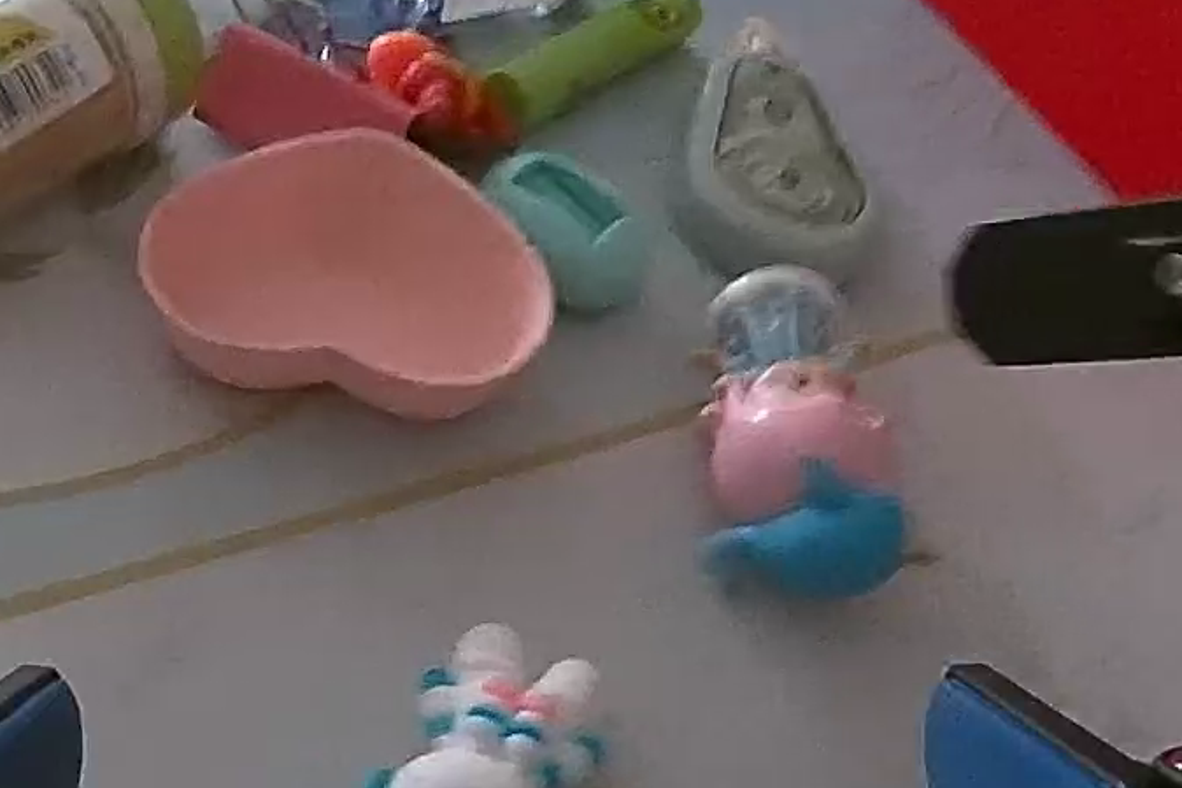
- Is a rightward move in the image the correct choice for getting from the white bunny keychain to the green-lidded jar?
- No
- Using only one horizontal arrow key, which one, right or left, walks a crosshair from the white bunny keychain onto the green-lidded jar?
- Left
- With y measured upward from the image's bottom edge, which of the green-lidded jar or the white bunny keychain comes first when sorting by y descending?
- The green-lidded jar
